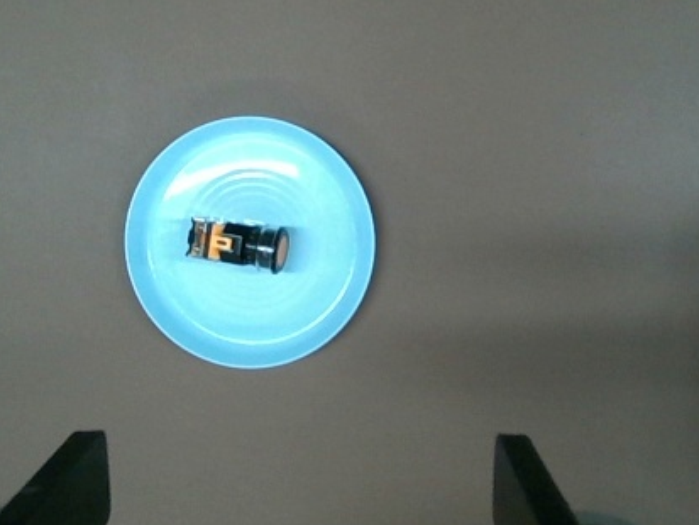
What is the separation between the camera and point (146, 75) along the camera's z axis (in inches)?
19.34

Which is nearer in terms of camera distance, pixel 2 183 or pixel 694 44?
pixel 694 44

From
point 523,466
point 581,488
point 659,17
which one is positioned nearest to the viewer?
point 523,466

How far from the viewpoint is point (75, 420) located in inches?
20.44

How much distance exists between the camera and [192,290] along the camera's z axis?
501 mm

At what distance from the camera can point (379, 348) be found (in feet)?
1.647

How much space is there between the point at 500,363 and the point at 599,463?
106mm

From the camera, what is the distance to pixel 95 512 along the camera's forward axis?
0.481ft

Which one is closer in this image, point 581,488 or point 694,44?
point 694,44

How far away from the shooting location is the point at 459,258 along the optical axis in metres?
0.493

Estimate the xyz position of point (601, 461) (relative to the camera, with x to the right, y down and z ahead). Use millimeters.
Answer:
(189, 149, 502)

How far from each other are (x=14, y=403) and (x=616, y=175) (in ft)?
1.628

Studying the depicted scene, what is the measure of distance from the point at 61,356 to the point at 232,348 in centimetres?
13.9

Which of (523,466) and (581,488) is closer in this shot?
(523,466)

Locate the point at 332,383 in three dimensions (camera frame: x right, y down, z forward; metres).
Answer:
(-0.013, 0.091, 0.506)

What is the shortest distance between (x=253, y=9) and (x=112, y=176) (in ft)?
0.549

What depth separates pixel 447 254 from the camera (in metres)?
0.493

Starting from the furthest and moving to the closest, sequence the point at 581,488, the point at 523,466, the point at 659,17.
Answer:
1. the point at 581,488
2. the point at 659,17
3. the point at 523,466

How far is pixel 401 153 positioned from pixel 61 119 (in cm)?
26.4

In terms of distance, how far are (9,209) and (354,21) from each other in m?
0.305

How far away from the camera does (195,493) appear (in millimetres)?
519

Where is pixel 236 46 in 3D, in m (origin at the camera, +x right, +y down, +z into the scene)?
(-0.086, -0.164, 0.486)

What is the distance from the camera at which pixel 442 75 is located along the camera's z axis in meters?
0.481
